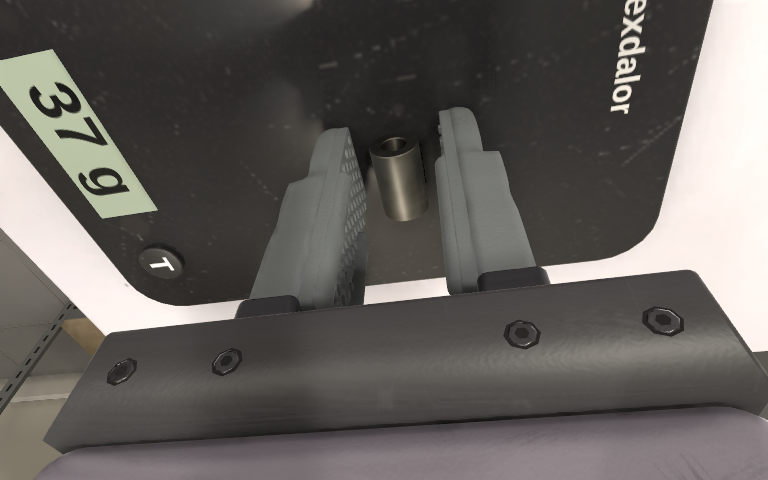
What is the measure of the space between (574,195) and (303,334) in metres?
0.125

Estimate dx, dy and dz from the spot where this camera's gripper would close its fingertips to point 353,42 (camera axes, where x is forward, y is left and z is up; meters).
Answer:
(-0.023, 0.014, 0.028)

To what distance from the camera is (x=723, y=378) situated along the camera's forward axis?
0.167ft

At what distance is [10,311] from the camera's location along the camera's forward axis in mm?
1435

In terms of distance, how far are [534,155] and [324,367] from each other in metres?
0.114

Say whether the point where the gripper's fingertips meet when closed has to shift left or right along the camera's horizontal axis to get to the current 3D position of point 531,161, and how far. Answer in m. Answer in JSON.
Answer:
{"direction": "right", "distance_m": 0.044}

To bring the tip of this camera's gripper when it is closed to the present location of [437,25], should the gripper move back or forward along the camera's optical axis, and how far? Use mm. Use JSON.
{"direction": "back", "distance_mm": 27}

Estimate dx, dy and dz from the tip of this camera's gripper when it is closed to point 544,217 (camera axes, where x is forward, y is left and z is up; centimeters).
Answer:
(1.5, -5.4, -2.0)

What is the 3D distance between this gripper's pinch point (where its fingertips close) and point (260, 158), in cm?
4.8

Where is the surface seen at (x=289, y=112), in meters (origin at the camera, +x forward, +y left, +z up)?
(0.142, 0.030, 0.041)

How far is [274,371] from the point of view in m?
0.064

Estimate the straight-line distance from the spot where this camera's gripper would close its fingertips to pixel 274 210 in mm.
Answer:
53

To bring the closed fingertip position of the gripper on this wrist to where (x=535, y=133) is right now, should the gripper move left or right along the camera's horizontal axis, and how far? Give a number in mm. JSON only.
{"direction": "right", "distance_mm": 43}

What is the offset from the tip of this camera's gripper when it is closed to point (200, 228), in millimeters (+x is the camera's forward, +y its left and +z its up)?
(25, 77, -24)

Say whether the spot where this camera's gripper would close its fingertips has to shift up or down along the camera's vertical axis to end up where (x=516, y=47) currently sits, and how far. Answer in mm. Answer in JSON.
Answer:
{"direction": "up", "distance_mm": 26}

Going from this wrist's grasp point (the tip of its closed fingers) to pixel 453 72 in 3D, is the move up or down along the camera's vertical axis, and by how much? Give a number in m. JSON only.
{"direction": "up", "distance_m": 0.021}

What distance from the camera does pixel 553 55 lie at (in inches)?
5.04

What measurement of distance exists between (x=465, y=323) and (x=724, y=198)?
172mm

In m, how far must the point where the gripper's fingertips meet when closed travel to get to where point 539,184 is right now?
0.050

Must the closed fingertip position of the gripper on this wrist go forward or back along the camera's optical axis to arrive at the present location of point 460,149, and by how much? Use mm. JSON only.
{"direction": "back", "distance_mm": 32}
